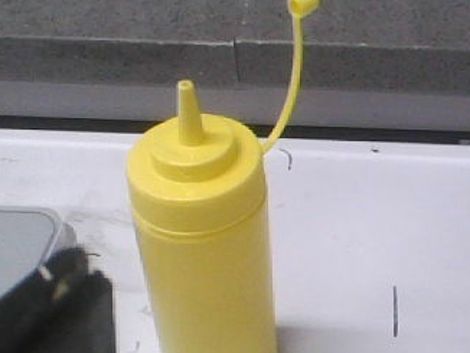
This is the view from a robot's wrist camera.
How far is the bottle at pixel (196, 175) in front of your fingers, counting only the gripper's forward direction?
That'd be 0.166m.
Must the end effector translate rightward to align with the bottle at pixel (196, 175)?
No
